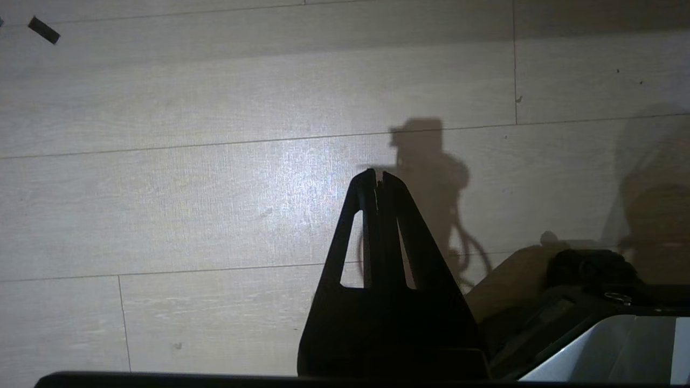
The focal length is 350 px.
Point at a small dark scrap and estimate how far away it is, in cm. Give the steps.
Location: (43, 29)
Endpoints: (30, 20), (57, 40)
Apparent size = sqrt((57 - 30)^2 + (40 - 20)^2) = 34 px
Physical size: about 4.8 cm
Depth = focal length * physical size / apparent size = 350 * 4.8 / 34 = 49.4 cm
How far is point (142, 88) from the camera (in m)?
0.541
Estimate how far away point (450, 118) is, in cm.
53.8
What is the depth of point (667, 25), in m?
0.519
